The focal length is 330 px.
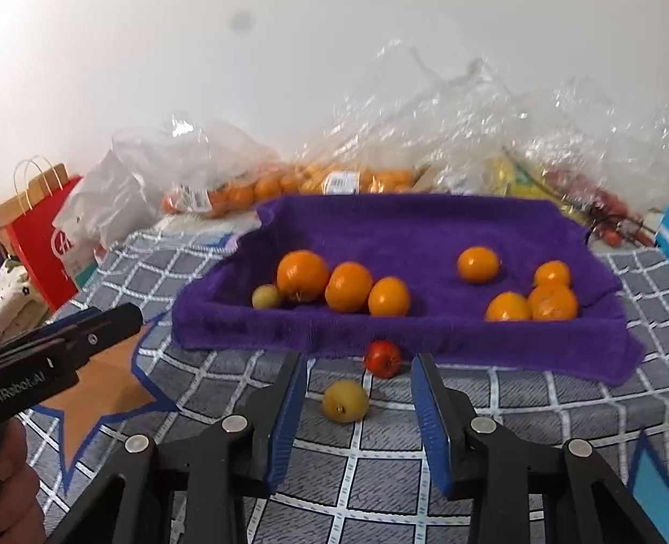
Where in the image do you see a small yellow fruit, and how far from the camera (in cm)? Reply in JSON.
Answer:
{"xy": [346, 400], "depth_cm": 18.3}

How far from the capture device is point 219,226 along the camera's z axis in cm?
43.6

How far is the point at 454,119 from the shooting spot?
38.8cm

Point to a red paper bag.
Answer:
[43, 240]

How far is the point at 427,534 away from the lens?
0.405 feet

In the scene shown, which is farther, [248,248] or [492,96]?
[492,96]

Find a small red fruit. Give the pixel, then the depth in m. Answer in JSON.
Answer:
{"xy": [383, 358], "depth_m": 0.202}

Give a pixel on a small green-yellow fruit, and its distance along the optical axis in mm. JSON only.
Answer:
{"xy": [266, 296], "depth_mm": 268}

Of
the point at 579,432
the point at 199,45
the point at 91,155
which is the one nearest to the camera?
the point at 579,432

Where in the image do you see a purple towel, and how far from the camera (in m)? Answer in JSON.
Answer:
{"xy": [406, 229], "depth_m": 0.363}

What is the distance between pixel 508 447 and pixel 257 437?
60mm

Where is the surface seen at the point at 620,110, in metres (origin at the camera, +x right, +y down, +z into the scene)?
(0.446, -0.263, 0.331)

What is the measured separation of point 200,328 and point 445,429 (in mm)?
219

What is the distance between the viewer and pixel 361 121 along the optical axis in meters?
0.418

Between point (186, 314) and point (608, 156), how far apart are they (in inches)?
19.04

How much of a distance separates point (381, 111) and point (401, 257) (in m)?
0.222

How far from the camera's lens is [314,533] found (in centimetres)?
13.0

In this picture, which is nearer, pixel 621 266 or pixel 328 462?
pixel 328 462

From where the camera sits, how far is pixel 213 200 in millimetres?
438

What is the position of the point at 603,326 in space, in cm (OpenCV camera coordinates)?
(18.2, 3.7, 17.0)

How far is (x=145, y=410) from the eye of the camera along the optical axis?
19.8 centimetres

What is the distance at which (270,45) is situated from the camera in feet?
1.397
